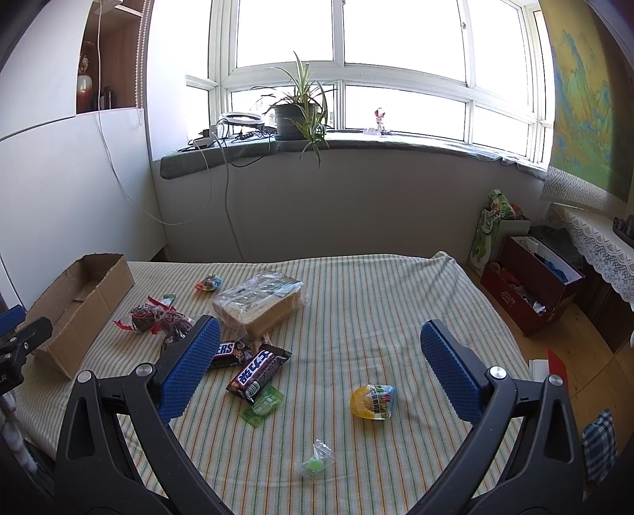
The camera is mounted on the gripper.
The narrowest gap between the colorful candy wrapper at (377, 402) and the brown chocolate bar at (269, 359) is 8.1 cm.
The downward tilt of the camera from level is 31°.
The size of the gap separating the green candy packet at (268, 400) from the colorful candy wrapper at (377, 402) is 6.7 cm.
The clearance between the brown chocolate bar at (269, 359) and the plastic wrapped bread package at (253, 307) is 1.9 cm.
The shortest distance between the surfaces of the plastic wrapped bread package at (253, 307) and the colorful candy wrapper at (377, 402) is 13.1 cm.
